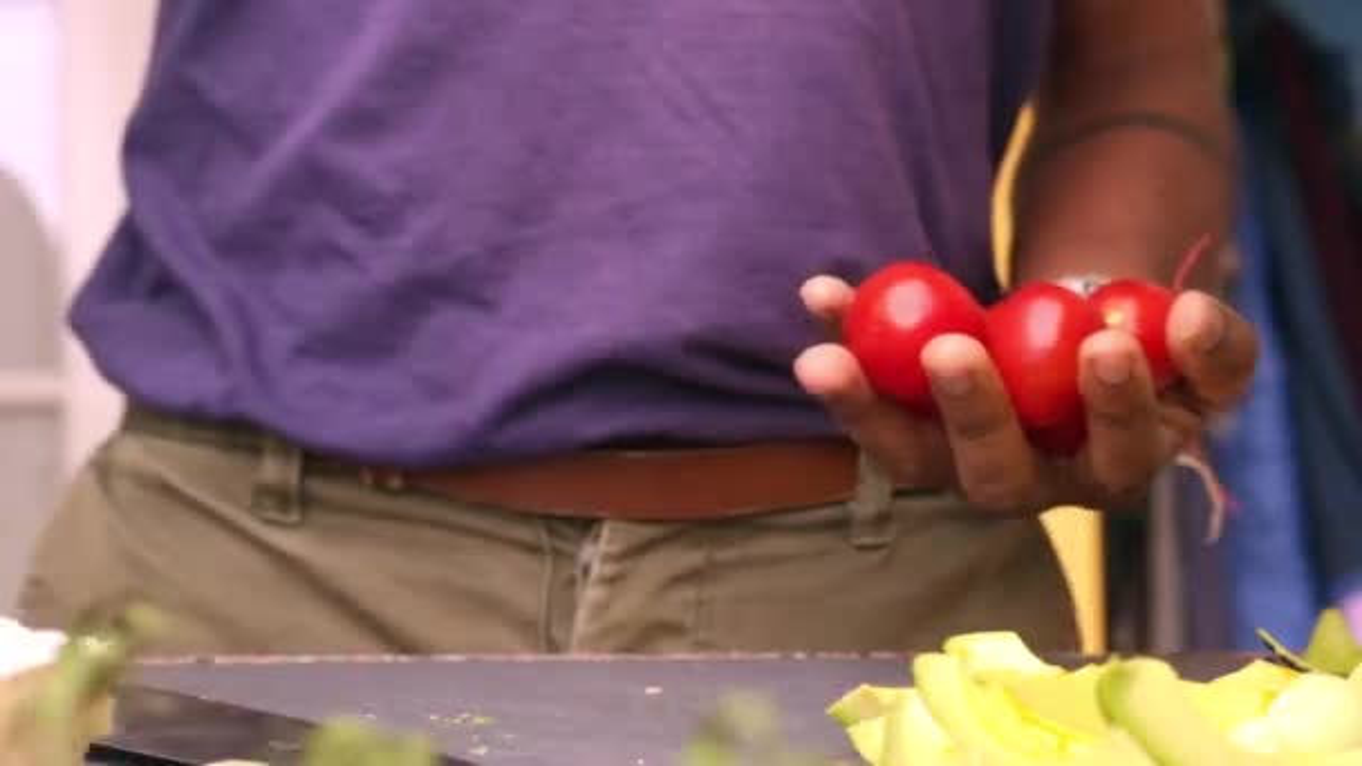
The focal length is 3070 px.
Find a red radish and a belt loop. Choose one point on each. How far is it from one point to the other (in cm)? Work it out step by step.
Red radish: at (1042, 361), depth ≈ 118.0 cm
Belt loop: at (872, 505), depth ≈ 120.5 cm
Difference across the image ≈ 8.5 cm
Depth difference = 120.5 - 118.0 = 2.5 cm
Distance = √(difference across the image² + depth difference²) = √(8.5² + 2.5²) = 8.9 cm
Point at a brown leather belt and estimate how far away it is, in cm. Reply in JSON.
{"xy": [594, 478], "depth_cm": 117.6}
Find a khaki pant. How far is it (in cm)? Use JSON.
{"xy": [514, 565], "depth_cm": 119.7}
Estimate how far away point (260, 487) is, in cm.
120.7
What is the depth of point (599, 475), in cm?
117.6
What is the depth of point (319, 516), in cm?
121.1
